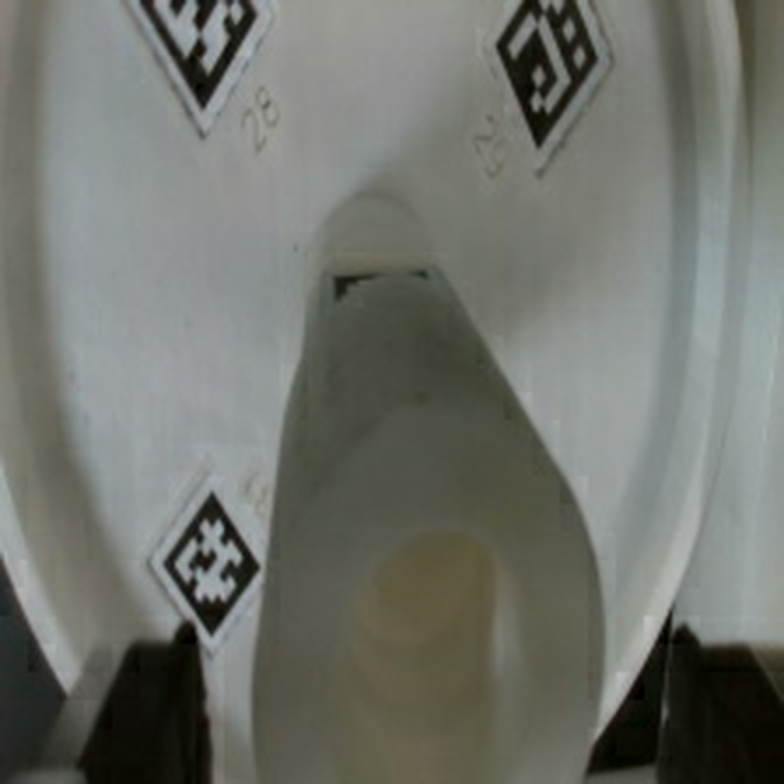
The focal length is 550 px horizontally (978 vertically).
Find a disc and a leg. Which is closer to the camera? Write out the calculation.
Disc: at (124, 316), depth ≈ 15.1 cm
Leg: at (439, 526), depth ≈ 6.4 cm
Compare the depths: 6.4 < 15.1
Closer: leg
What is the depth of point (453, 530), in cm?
6.5
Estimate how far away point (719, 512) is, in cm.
17.0
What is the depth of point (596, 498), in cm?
17.7
